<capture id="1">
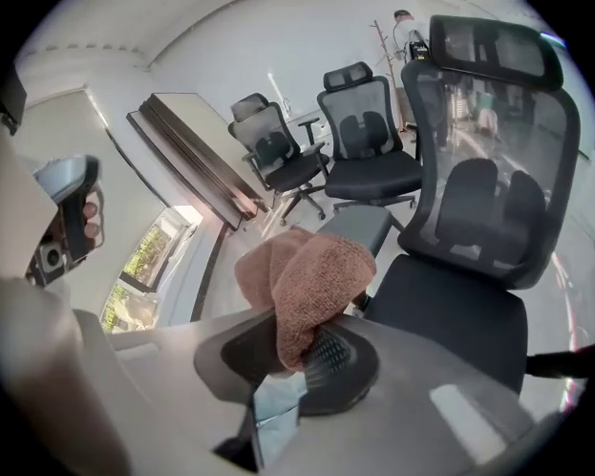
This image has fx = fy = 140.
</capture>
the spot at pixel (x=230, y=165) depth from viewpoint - 4.4 feet.
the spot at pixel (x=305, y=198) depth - 4.5 feet.
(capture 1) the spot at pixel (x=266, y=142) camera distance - 4.0 feet.
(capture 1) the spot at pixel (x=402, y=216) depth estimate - 3.2 feet.
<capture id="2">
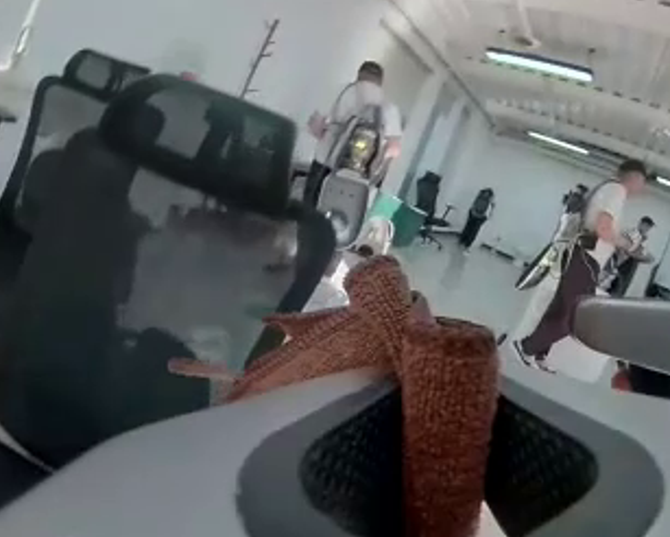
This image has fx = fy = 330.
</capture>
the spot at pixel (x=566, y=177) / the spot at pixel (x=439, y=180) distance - 6.4 feet.
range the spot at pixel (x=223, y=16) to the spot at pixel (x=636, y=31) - 11.2 feet.
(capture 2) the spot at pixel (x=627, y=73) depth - 6.9 feet.
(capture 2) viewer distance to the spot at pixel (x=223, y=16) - 6.9 feet.
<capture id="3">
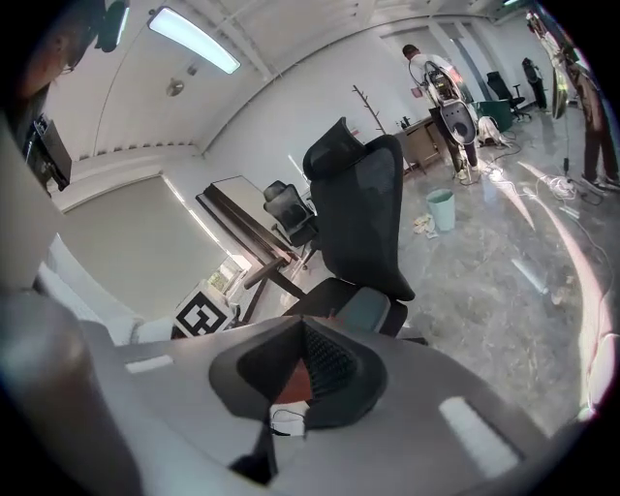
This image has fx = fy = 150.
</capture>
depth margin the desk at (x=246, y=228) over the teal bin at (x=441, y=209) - 4.6 feet.
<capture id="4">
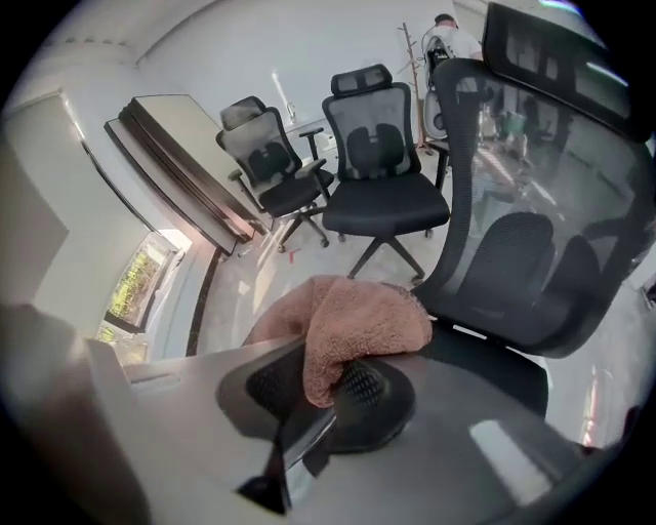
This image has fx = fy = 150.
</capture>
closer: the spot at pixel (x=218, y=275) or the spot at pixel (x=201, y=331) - The spot at pixel (x=201, y=331).
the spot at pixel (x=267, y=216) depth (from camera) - 5.3 feet.
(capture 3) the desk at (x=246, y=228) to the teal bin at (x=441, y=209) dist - 8.0 feet.
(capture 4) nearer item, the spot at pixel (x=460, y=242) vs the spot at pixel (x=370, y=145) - The spot at pixel (x=460, y=242).
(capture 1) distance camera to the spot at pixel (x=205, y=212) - 5.2 feet.
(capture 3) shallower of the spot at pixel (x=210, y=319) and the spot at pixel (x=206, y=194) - The spot at pixel (x=210, y=319).
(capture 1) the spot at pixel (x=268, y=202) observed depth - 5.7 feet.
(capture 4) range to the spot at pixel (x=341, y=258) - 3.6 feet.
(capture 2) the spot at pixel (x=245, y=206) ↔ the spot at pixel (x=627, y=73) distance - 12.8 feet.
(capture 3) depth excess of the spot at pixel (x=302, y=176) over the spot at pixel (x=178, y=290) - 3.6 feet.
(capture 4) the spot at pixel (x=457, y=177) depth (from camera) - 0.7 feet.
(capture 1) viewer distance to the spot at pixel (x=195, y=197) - 4.6 feet.
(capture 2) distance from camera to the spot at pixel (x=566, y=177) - 12.5 feet.
